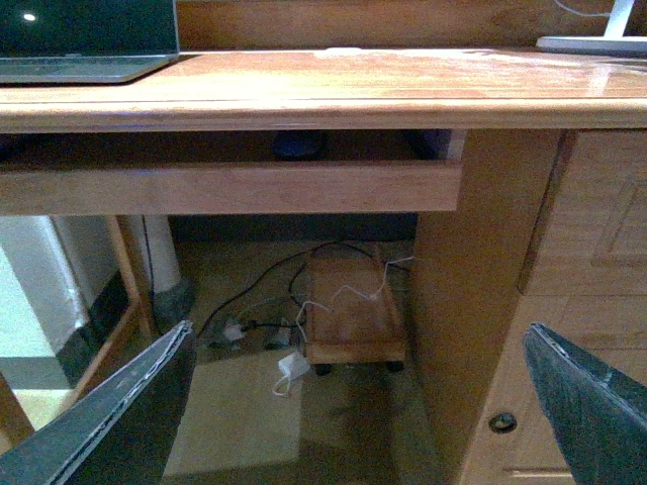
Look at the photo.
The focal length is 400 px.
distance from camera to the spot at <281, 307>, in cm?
roughly 124.5 centimetres
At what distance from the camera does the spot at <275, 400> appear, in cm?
roughly 98.0 centimetres
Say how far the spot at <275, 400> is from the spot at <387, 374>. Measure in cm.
roughly 29.0 centimetres
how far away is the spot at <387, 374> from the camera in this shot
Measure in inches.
roughly 40.6 inches
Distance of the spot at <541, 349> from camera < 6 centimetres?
nope
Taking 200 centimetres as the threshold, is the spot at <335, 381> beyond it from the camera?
nope
